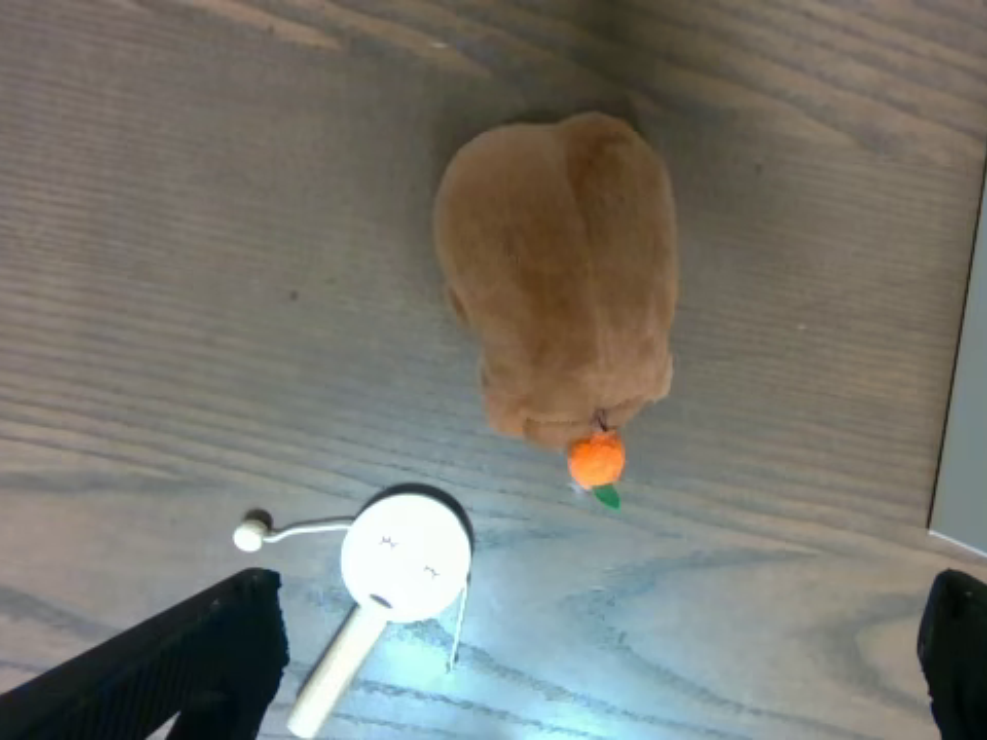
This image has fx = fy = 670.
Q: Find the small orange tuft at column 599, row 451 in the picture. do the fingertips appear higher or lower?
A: Lower
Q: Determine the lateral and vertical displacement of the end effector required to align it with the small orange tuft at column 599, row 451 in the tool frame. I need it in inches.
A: Right: 0.1in, down: 2.2in
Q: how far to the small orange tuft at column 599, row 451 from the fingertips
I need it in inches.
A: 5.5in
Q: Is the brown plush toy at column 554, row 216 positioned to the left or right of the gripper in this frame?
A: Left
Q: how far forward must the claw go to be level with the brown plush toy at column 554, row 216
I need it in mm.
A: 126mm
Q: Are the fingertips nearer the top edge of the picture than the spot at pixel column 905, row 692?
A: Yes
